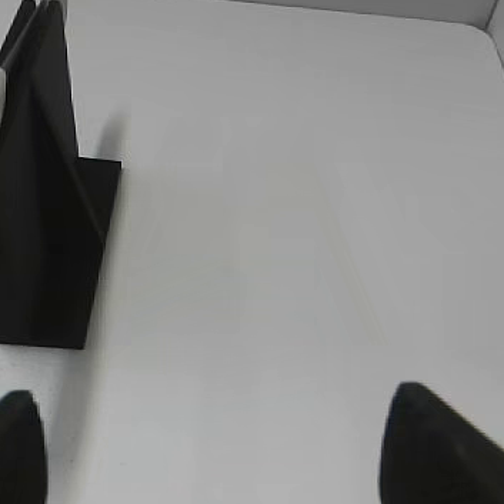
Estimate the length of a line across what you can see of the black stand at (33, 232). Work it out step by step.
Physical size ≈ 16.8 cm
Edge pixels: (10, 343), (68, 69)
Apparent size = √((68 − 10)² + (343 − 69)²) = 280 px
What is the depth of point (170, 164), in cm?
49.7
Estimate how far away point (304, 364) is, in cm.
39.8
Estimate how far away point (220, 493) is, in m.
0.346
